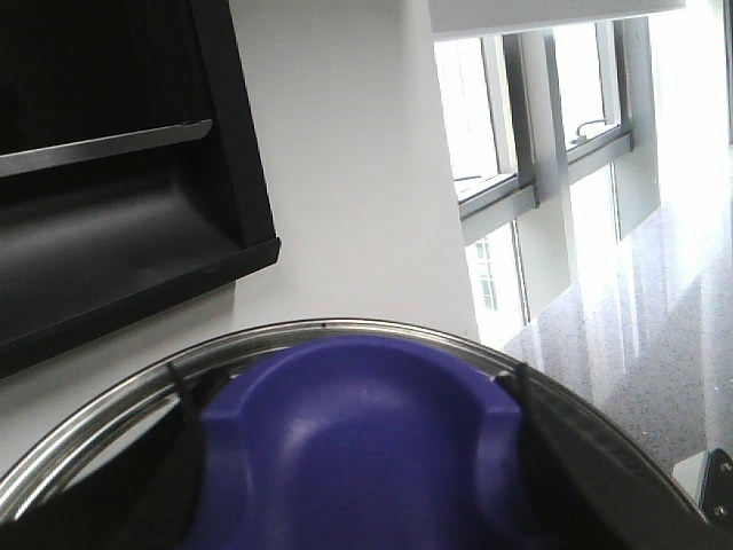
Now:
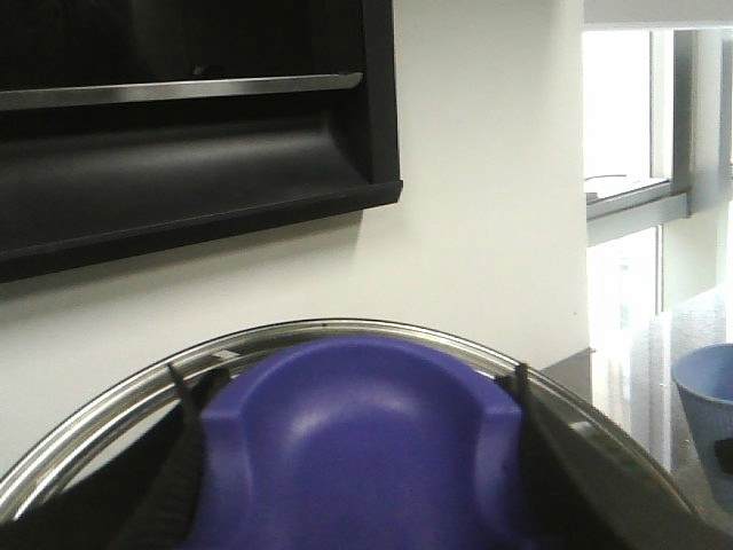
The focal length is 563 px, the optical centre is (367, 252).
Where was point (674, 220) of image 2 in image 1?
[525, 212]
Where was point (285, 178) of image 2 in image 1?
[133, 259]
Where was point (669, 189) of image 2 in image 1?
[517, 183]
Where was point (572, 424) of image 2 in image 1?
on the gripper
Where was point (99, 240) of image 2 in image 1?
out of view
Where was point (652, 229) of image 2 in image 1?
[508, 225]
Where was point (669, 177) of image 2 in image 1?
[515, 171]
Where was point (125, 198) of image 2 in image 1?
out of view
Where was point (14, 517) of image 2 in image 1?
on the gripper
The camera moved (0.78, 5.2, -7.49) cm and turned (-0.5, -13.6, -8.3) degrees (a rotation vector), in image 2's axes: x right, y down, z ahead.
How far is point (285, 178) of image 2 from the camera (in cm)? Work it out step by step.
Match in image 1: (133, 259)
Lens distortion: small
With the camera's turn undone = (133, 259) rotated by (0.5, 13.6, 8.3) degrees = (279, 231)
Shift in y = 231 − 178 = 53 px
Pixels from centre = 231 − 252 = -21 px
Depth = (focal length × move down − pixels from centre × move ahead) / shift = (563 × 5.2 − (-21) × (-7.49)) / 53 = (2927.6 − 157.29) / 53 = 2770.31 / 53 = 52.3 cm
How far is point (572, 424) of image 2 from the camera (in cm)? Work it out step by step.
Match in image 1: it moves with the camera, so can't triangulate
Depth by eye ≈ 9.2 cm
